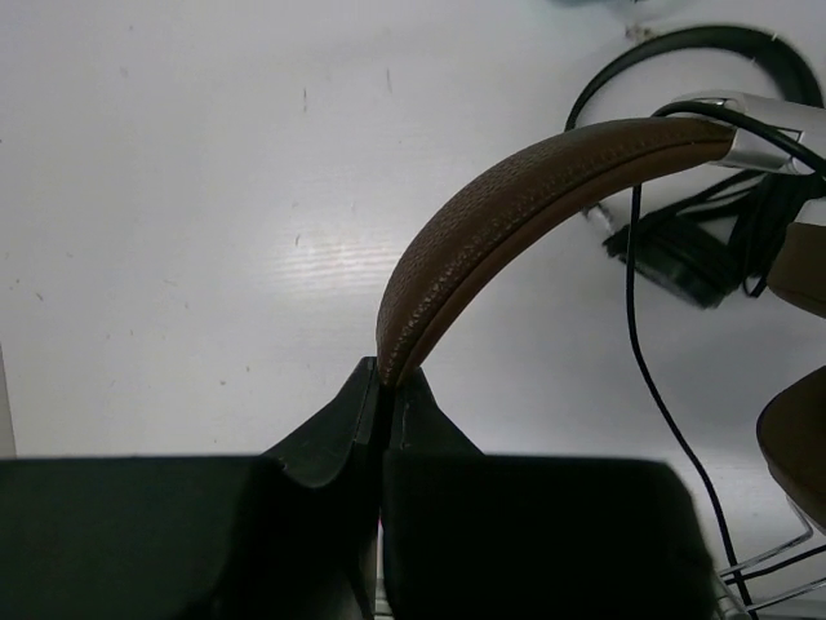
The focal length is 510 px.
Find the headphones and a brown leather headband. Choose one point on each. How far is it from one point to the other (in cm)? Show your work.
Headphones: pixel (680, 257), depth ≈ 28.0 cm
Brown leather headband: pixel (565, 173), depth ≈ 10.3 cm
Gap across the image ≈ 11.8 cm
Depth gap = 28.0 - 10.3 = 17.7 cm
Straight-line distance = sqrt(gap across the image^2 + depth gap^2) = sqrt(11.8^2 + 17.7^2) = 21.3 cm
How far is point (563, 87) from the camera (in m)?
0.34
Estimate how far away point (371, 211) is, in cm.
37.2
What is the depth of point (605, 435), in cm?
35.7
